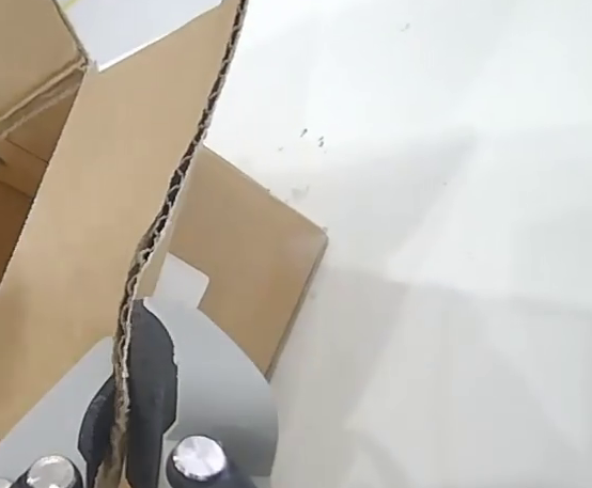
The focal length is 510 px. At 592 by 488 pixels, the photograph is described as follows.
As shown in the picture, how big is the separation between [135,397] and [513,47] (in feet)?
0.83

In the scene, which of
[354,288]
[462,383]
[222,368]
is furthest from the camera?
[354,288]

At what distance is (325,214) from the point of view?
317 mm

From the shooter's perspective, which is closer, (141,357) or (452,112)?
(141,357)

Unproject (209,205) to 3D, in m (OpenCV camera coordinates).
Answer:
(-0.040, -0.018, 0.243)

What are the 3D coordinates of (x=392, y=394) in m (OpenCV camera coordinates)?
(0.042, 0.067, 0.239)

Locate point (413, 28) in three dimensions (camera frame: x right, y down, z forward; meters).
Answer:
(0.061, -0.118, 0.335)

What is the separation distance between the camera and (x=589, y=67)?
255 mm

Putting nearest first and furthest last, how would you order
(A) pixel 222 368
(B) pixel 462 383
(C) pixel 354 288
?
1. (A) pixel 222 368
2. (B) pixel 462 383
3. (C) pixel 354 288

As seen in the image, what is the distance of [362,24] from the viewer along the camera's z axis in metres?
0.37

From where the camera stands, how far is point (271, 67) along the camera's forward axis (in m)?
0.42

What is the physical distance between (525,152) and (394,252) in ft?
0.22

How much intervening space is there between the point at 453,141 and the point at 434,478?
0.514 feet

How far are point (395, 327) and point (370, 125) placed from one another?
0.12 m

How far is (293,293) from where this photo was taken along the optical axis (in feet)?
0.94

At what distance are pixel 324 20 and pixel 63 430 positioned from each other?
36.8cm

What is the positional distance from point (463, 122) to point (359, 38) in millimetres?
112

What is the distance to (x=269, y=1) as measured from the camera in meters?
0.46

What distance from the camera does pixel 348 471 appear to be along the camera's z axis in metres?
0.23

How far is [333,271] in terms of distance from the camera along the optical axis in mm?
292

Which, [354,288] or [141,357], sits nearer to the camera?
[141,357]

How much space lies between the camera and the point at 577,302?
21.4 centimetres
